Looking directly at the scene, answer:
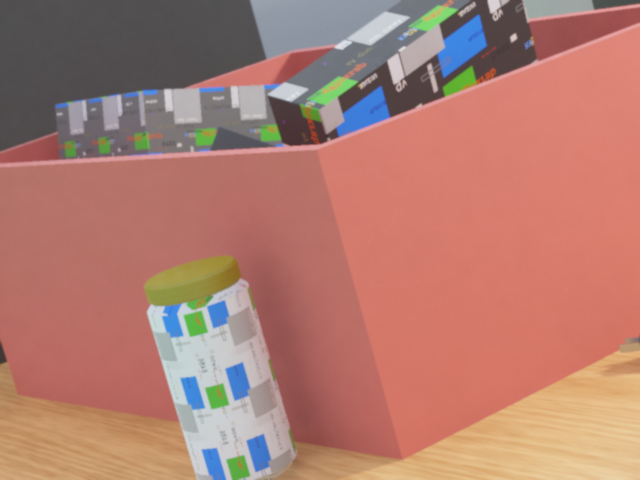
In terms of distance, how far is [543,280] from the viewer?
138.1cm

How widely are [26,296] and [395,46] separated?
0.456 m

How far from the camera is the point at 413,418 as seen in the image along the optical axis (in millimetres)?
1317

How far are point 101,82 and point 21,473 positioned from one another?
1.929ft

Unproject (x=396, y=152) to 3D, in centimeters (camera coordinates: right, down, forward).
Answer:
(5.2, -5.9, 130.7)

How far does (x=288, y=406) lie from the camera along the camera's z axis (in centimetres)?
141.2

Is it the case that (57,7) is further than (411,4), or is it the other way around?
(57,7)

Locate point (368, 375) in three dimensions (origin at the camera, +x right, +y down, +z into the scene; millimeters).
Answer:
(33, 92, 1311)

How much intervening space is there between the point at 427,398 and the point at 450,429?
0.030 m

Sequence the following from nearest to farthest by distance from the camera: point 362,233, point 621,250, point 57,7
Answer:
point 362,233 < point 621,250 < point 57,7

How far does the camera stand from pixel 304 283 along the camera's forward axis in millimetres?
1338

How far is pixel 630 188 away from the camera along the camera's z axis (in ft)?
4.685

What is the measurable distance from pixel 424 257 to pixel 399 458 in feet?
0.451

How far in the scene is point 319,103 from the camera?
1412 mm

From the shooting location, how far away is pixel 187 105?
166.4 centimetres

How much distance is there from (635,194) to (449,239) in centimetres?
17.7

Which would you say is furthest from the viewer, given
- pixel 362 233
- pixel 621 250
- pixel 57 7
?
pixel 57 7

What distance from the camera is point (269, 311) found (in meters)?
1.389

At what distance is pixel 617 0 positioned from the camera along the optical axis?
2.094m

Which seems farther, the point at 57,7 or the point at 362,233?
the point at 57,7

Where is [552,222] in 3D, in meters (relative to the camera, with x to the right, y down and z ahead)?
(0.166, -0.013, 1.386)

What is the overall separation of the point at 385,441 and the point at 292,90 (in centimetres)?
28.3
